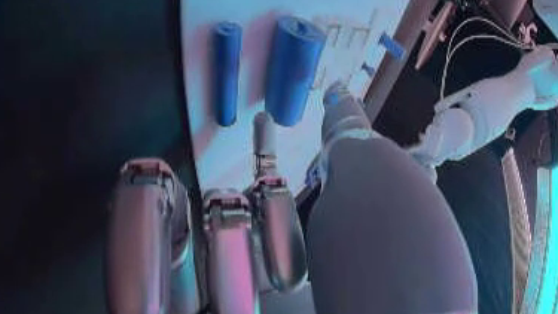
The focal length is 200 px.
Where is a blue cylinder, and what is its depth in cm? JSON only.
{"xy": [298, 43], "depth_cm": 11.3}
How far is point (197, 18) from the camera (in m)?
0.080
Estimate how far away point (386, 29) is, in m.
0.286
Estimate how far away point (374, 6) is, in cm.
21.3
